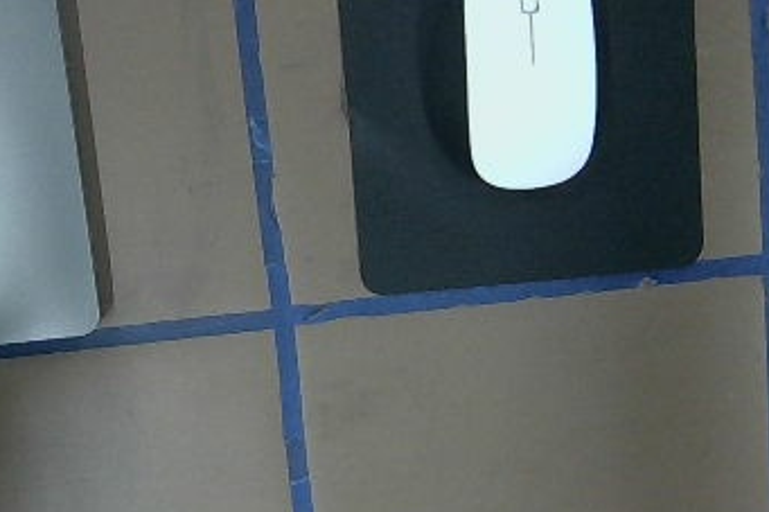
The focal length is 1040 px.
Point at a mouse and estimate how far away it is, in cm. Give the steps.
Position in the image: (528, 21)
Endpoints: (467, 65), (595, 60)
Span in pixels = √((595 − 467)² + (65 − 60)²) = 128 px
Actual span ≈ 5.8 cm
Depth = focal length × actual span / span in pixels = 1040 × 5.8 / 128 = 47.1 cm
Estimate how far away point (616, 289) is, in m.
0.511
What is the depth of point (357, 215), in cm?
50.8
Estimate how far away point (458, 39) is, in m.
0.494
